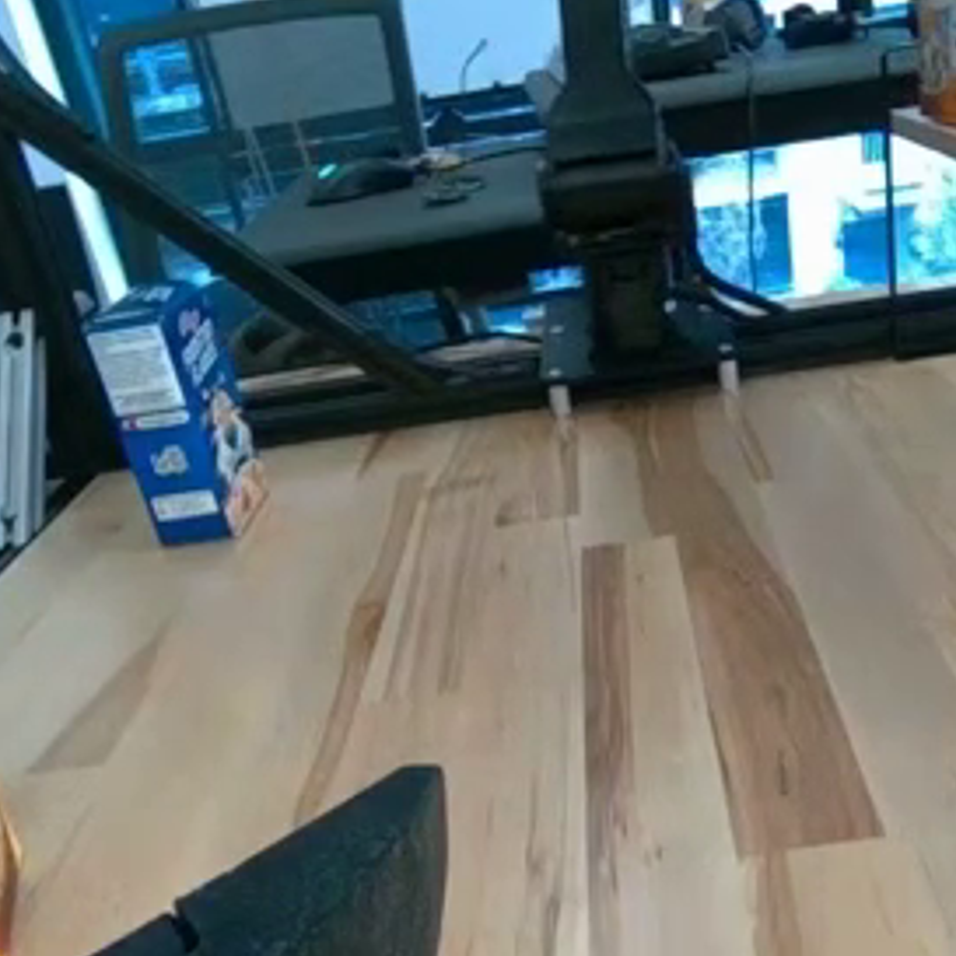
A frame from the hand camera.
(1) To pick up the blue cereal box located at column 159, row 351, how wide is it across? In inches, please.
Solution: About 2.5 inches across.
(2) Sanity check: how long is the blue cereal box located at column 159, row 351 really? In inches, please.
Solution: Somewhere around 5.1 inches.
